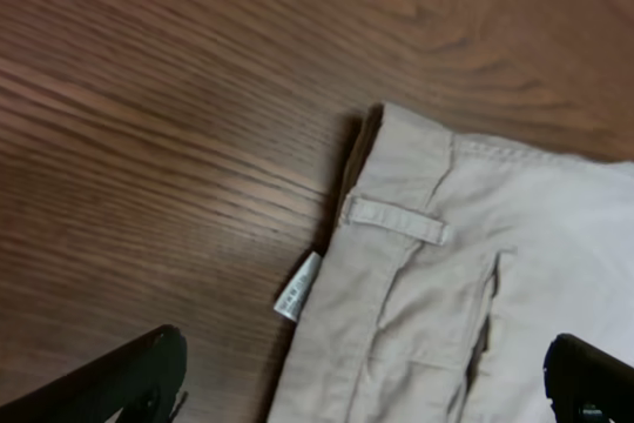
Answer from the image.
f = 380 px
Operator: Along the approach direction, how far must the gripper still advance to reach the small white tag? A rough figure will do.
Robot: About 9cm.
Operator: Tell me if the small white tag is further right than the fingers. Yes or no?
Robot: no
